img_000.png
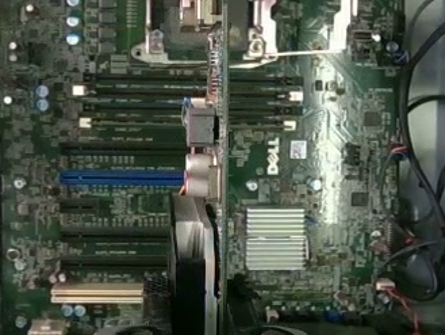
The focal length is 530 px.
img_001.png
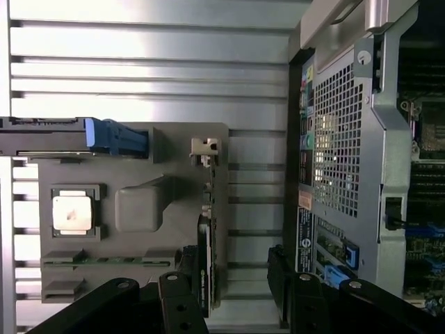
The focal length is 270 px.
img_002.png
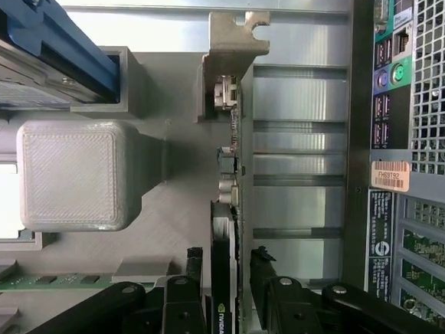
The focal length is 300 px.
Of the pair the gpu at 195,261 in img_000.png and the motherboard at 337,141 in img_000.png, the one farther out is the motherboard.
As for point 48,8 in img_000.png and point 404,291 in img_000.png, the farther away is point 404,291 in img_000.png.
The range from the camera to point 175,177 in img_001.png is 31.9 cm.
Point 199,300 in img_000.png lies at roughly 13.5 cm from the camera.
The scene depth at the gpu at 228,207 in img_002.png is 14.8 cm.
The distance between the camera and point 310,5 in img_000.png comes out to 37.6 cm.
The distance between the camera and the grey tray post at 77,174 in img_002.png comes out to 7.3 cm.
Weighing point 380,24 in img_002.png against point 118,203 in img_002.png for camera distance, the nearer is point 118,203 in img_002.png.
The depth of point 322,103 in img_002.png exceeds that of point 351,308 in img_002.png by 13.1 cm.
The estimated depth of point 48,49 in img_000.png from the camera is 35.6 cm.
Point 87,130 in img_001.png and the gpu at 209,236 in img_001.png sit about 13.8 cm from each other.
